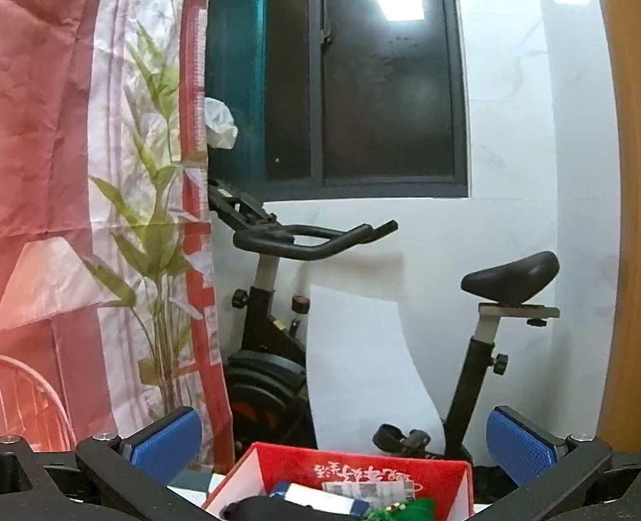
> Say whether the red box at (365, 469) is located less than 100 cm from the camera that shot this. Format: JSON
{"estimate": true}
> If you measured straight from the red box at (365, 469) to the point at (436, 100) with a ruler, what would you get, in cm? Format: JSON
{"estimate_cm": 123.4}
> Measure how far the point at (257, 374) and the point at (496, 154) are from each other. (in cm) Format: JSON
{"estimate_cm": 94.4}
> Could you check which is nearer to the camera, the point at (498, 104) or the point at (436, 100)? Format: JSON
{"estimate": "point at (498, 104)"}
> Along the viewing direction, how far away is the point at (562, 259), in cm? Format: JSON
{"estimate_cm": 112.1}
